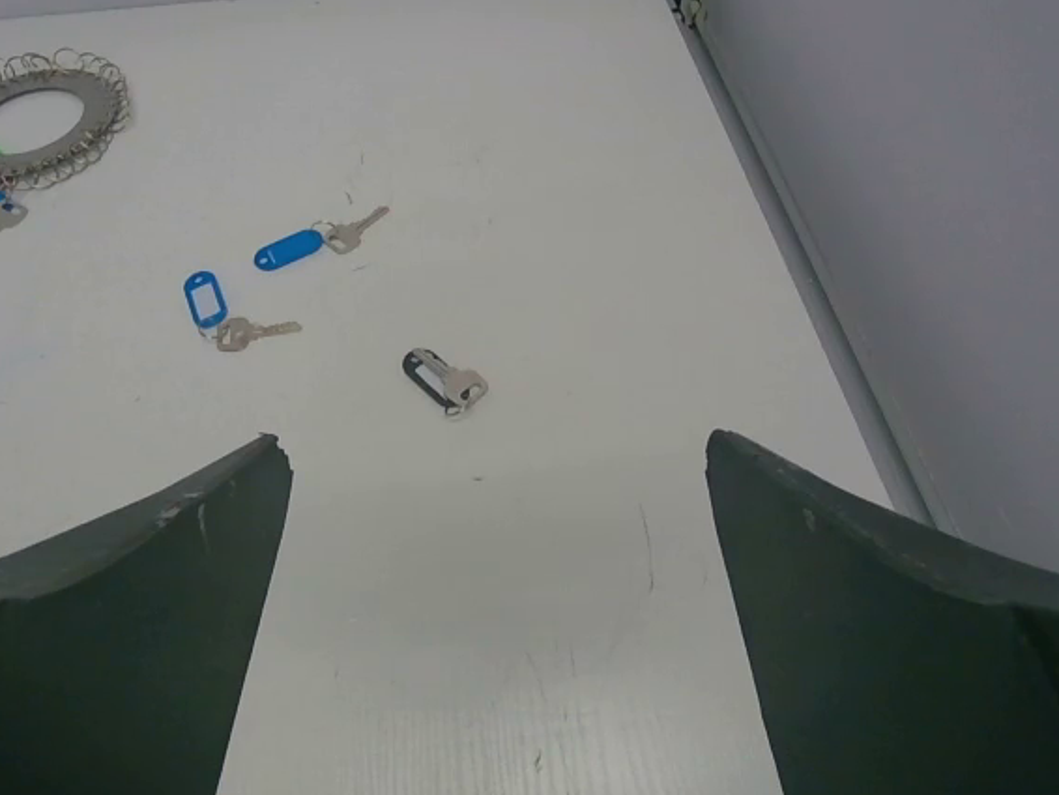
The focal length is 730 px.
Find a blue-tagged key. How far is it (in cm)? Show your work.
Pixel: (302, 244)
Opposite edges: (255, 264), (322, 236)
Size in pixels = sqrt((322 - 255)^2 + (264 - 236)^2) = 73 px
Physical size ≈ 4.9 cm
Distance from the camera = focal length * physical size / size in pixels = 730 * 4.9 / 73 = 49.0 cm
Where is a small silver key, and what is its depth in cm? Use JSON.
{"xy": [6, 216], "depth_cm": 52.2}
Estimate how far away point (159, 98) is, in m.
0.597
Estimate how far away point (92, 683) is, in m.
0.079
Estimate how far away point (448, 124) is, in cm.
57.1
